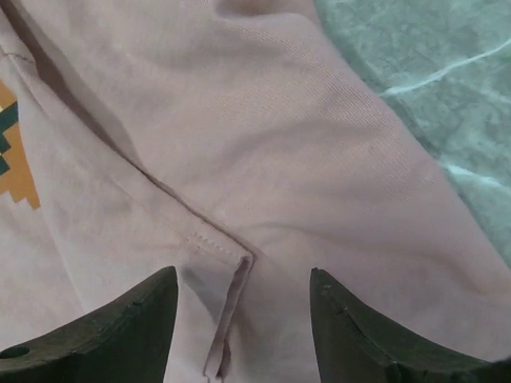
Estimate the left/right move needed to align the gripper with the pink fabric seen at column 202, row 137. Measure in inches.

0.6 in left.

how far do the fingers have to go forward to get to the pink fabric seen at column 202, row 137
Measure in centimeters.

4.6 cm.

